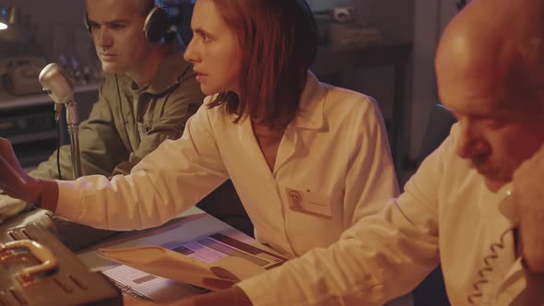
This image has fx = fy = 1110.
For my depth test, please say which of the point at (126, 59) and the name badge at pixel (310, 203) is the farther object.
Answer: the point at (126, 59)
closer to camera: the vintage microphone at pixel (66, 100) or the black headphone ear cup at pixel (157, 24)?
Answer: the vintage microphone
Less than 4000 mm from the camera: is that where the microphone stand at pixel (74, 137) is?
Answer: yes
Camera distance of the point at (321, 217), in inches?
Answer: 84.5 in
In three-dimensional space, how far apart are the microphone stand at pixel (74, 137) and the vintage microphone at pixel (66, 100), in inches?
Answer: 3.2 in
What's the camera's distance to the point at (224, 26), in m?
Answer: 2.116 m
